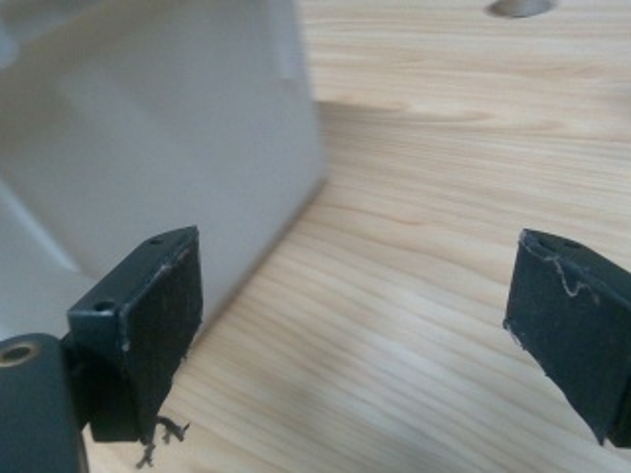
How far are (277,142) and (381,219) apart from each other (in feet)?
0.197

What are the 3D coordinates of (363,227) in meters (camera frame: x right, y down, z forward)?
(0.022, -0.004, 0.198)

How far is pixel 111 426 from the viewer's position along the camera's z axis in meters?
0.069

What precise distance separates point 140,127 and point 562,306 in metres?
0.111

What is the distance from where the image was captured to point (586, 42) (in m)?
0.280

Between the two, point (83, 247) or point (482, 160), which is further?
point (482, 160)

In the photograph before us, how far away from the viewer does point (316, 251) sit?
19.3 cm

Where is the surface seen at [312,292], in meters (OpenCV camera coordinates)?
(-0.001, 0.023, 0.177)

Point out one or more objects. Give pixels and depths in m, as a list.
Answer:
- box (140, 129): 0.118 m

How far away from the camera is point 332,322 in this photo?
0.165 m

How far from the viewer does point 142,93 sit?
0.116 metres

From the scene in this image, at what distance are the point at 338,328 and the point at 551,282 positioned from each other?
90 mm

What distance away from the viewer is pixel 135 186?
119 mm

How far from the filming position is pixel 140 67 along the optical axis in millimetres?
113

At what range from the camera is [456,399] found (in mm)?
137

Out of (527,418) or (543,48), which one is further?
(543,48)

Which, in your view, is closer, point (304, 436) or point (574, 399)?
point (574, 399)

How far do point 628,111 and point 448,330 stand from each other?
0.538 ft
